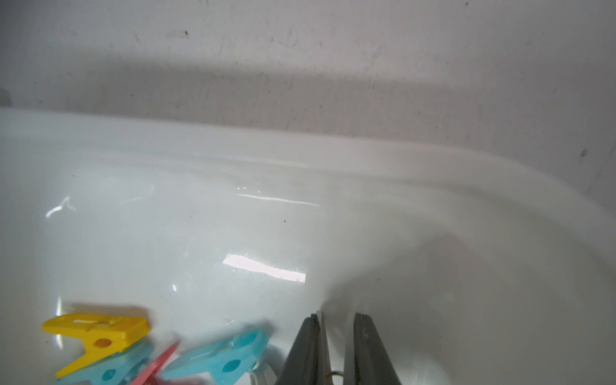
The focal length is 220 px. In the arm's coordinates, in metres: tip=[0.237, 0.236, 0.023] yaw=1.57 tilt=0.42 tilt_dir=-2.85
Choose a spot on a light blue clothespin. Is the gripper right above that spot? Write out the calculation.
Light blue clothespin: at (227, 358)
Spot straight below the gripper: (330, 307)
Error right in the picture ≈ -0.049 m
Error up in the picture ≈ -0.023 m
Picture right, in the arm's axes = (cos(yaw), sin(yaw)) = (cos(1.57), sin(1.57)) = (0.001, 1.000)
Picture up, in the arm's axes = (-sin(yaw), cos(yaw)) = (-1.000, 0.001)
Move = error right * picture right + error up * picture up = -0.049 * (0.001, 1.000) + (-0.023) * (-1.000, 0.001) = (0.023, -0.049) m
Target = tip + move = (0.237, 0.236) + (0.023, -0.049) = (0.260, 0.187) m
Length of the move = sqrt(0.023^2 + (-0.049)^2) = 0.054 m
Lined up (within 0.02 m)? 0.054 >= 0.02, so no
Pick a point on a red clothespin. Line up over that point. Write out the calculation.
Red clothespin: at (155, 368)
Spot straight below the gripper: (330, 307)
Error right in the picture ≈ -0.092 m
Error up in the picture ≈ -0.035 m
Picture right, in the arm's axes = (cos(yaw), sin(yaw)) = (cos(1.57), sin(1.57)) = (0.001, 1.000)
Picture up, in the arm's axes = (-sin(yaw), cos(yaw)) = (-1.000, 0.001)
Move = error right * picture right + error up * picture up = -0.092 * (0.001, 1.000) + (-0.035) * (-1.000, 0.001) = (0.035, -0.092) m
Target = tip + move = (0.237, 0.236) + (0.035, -0.092) = (0.272, 0.144) m
Length of the move = sqrt(0.035^2 + (-0.092)^2) = 0.098 m
Lined up before moving (within 0.02 m)? 0.098 >= 0.02, so no
